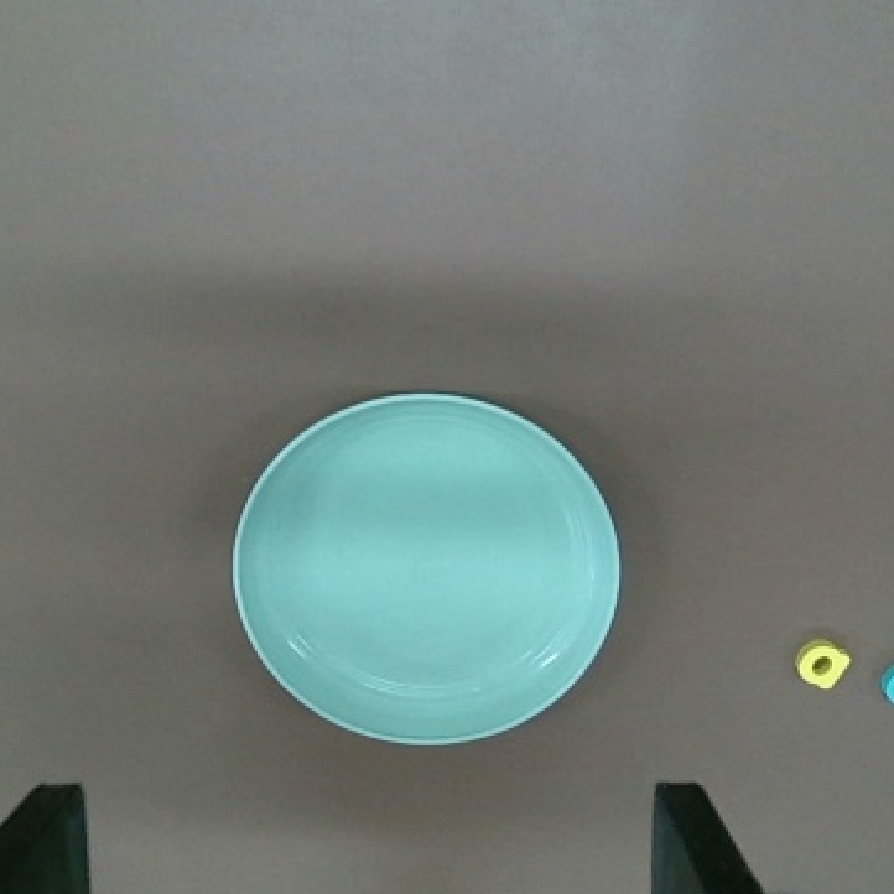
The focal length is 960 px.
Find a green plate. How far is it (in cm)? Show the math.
Location: (429, 543)
Edge pixels: (234, 569), (617, 569)
Apparent size = 617 − 234 = 383 px
Actual size ≈ 19.7 cm
Depth = focal length × actual size / apparent size = 960 × 19.7 / 383 = 49.4 cm
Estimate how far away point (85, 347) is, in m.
0.485
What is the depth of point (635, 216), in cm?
46.3
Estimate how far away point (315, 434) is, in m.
0.478
